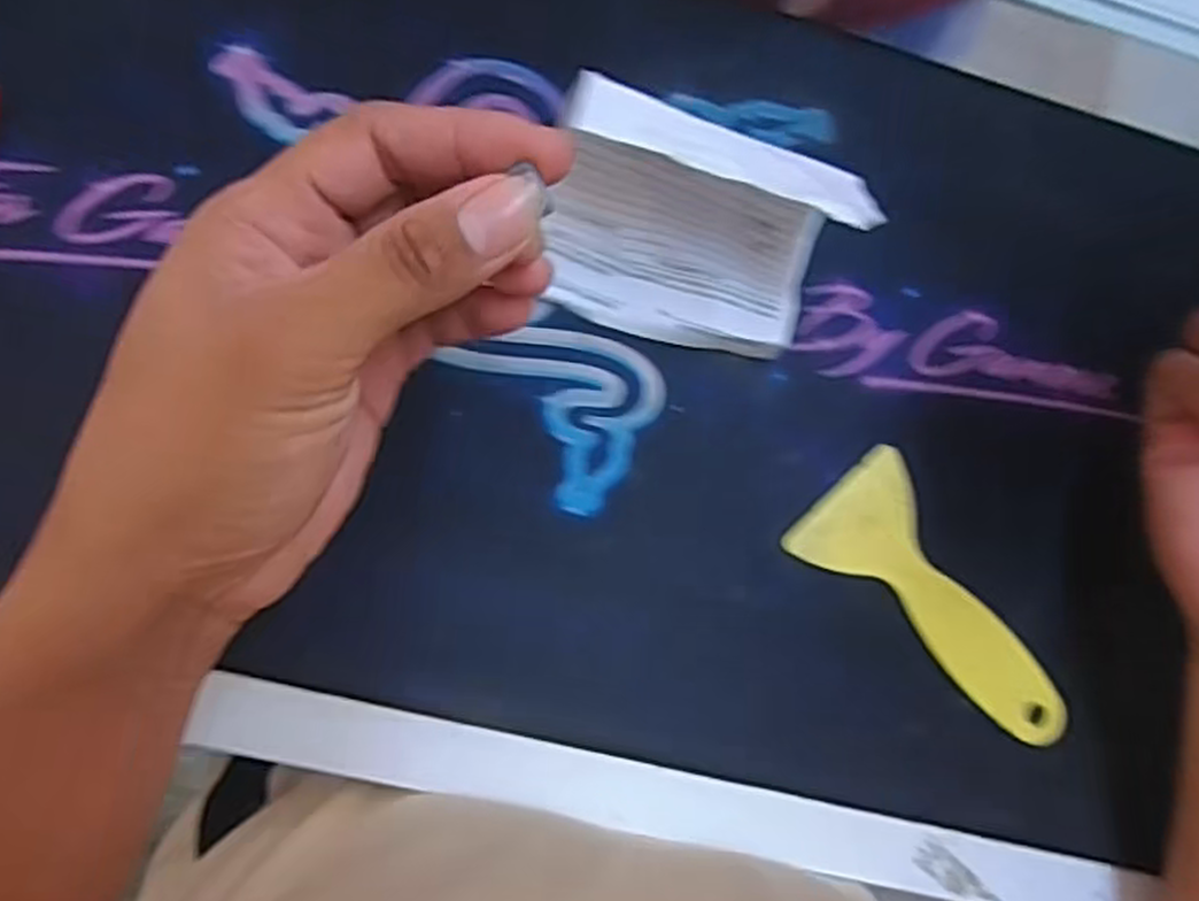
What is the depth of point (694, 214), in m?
0.279
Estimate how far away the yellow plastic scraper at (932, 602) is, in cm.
33.9
